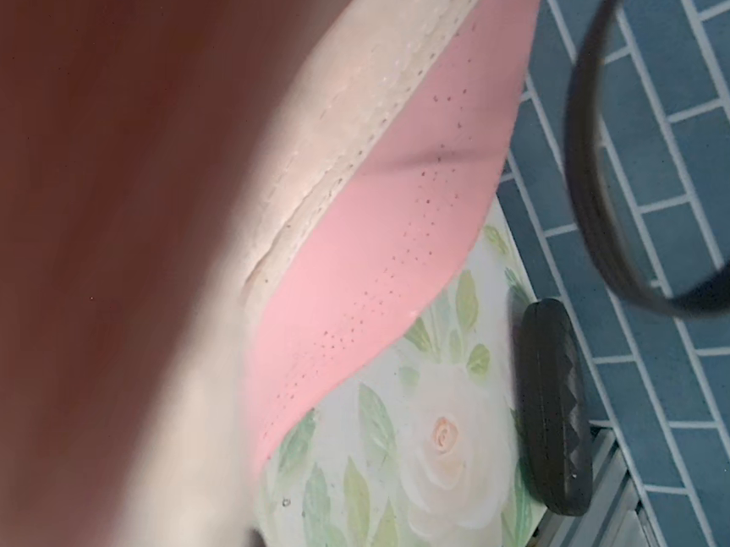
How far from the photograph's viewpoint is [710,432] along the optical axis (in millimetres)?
617

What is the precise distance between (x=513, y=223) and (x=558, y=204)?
47 millimetres

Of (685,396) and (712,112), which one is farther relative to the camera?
(685,396)

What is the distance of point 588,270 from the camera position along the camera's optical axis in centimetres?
62.2

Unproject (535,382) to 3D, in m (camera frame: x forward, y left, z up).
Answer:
(0.527, -0.128, -0.080)

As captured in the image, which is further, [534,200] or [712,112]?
[534,200]

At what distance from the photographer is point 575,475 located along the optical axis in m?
0.510

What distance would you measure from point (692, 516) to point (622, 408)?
0.105 metres

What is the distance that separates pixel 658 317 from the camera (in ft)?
1.984

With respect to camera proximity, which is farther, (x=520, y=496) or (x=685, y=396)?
(x=685, y=396)

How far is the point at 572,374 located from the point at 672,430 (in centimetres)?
16.0

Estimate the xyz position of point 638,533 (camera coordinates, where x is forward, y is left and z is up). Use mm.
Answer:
(655, -244, -227)

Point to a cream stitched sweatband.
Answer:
(368, 95)

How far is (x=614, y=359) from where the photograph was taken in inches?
25.14

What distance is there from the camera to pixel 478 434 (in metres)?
0.482

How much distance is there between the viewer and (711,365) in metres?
0.597

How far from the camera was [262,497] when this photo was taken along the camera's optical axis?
30.5 centimetres

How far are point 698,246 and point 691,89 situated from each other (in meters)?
0.123
